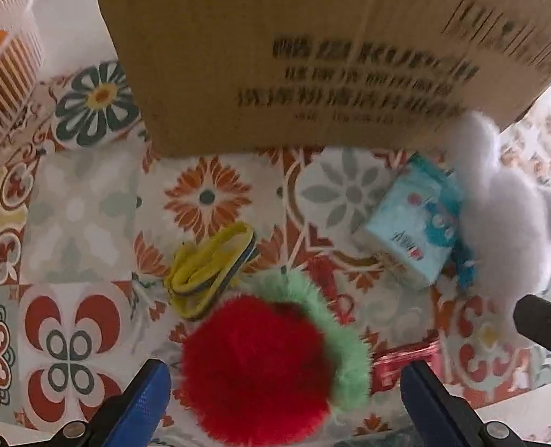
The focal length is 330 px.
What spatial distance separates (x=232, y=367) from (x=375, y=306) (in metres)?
0.103

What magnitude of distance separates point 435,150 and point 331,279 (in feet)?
0.406

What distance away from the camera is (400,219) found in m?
0.174

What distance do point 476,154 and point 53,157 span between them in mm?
282

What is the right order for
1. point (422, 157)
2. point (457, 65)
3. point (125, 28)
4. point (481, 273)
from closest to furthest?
point (125, 28)
point (457, 65)
point (481, 273)
point (422, 157)

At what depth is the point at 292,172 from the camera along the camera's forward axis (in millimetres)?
209

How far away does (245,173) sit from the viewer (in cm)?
20.8

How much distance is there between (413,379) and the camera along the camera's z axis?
0.312 feet

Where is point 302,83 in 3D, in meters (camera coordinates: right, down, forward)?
(0.012, -0.068, 0.148)

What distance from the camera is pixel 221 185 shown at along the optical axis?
0.205 m

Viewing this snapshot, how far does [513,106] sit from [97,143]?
277mm

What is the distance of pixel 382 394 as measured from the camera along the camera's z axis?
16.7 cm

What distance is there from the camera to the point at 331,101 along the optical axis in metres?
0.163

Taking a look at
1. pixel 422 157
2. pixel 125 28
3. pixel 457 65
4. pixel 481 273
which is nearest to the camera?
pixel 125 28

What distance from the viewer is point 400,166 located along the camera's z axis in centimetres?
21.9

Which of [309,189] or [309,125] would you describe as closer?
[309,125]

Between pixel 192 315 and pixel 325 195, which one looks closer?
pixel 192 315

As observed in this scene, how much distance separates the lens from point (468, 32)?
107mm

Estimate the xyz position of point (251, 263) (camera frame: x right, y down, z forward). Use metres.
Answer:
(-0.014, 0.023, 0.189)

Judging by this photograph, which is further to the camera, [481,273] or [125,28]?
[481,273]

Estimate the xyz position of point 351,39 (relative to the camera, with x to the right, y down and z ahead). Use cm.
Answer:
(3.0, -7.9, 12.0)

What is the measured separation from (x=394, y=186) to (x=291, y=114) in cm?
7.2

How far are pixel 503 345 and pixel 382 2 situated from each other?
22.2 centimetres
